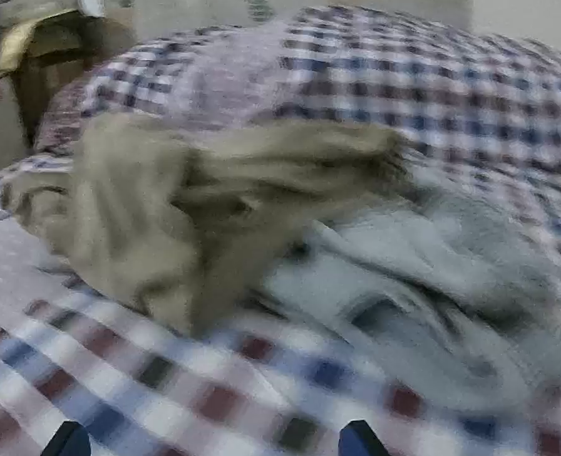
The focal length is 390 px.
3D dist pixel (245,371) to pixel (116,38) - 57 in
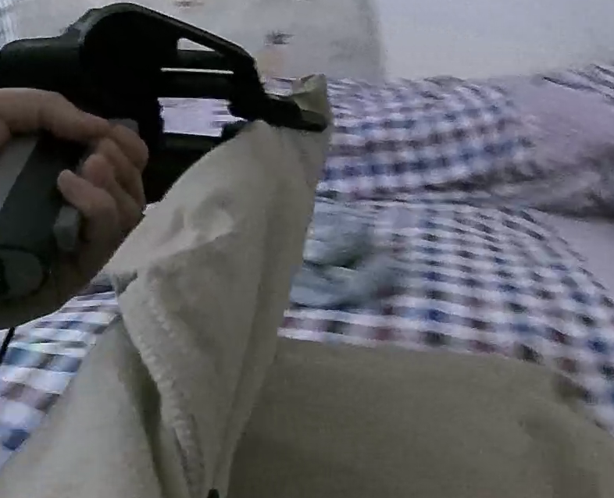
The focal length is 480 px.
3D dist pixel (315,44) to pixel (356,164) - 24 in
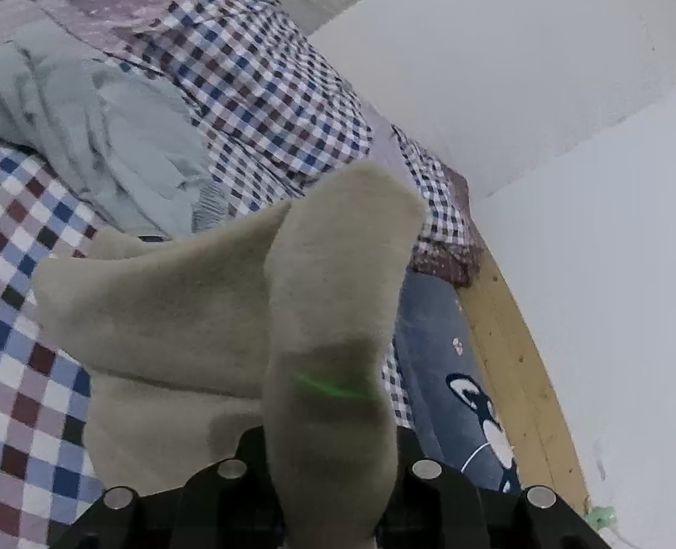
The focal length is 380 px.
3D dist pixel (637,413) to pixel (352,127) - 48 in
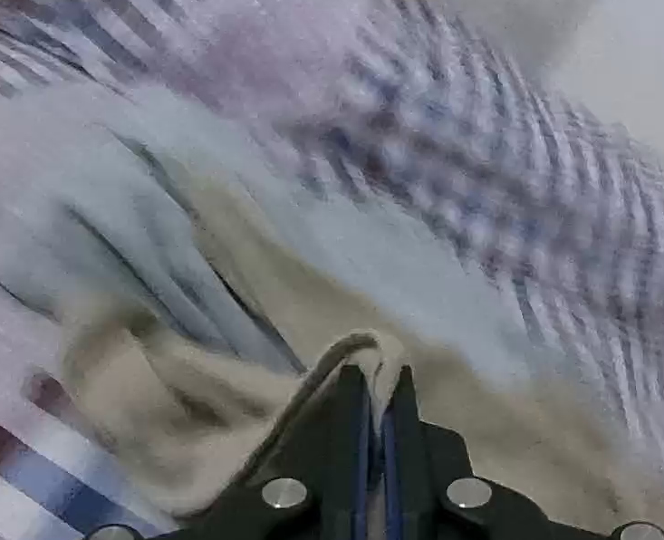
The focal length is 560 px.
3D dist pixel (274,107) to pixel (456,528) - 24 in
